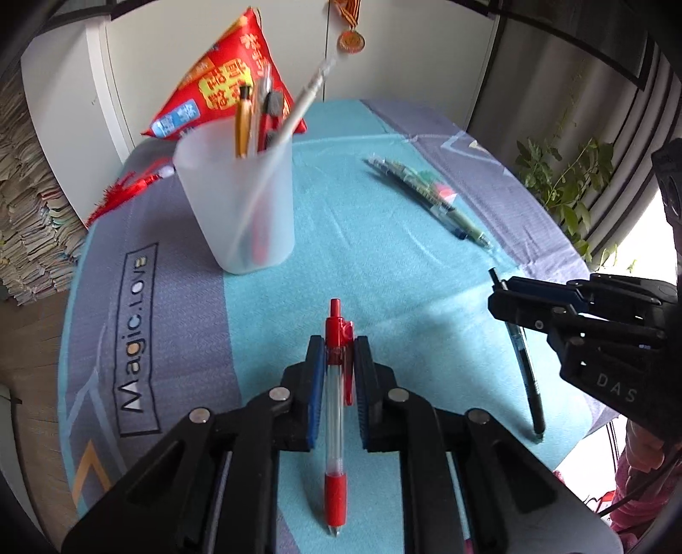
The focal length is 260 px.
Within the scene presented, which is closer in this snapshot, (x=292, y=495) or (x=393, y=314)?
(x=292, y=495)

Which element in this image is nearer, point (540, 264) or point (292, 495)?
point (292, 495)

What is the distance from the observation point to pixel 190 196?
12.4cm

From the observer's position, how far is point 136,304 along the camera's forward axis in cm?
15.9

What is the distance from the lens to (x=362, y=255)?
20.4 cm

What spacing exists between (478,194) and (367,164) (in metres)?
0.137

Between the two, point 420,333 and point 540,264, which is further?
point 540,264

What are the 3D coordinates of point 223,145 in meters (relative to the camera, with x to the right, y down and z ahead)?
(-0.081, -0.090, 0.148)

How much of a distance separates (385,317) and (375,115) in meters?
0.357

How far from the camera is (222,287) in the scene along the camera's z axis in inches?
7.00

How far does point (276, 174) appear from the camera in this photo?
133 mm

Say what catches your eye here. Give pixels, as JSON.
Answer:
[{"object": "red pen", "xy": [336, 422]}]

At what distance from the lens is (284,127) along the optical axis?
0.118m

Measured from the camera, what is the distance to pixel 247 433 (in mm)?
59

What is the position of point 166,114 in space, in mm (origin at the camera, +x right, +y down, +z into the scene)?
(-196, -183, 199)

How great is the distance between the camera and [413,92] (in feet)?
1.985

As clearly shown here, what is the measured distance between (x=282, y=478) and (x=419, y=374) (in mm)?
106
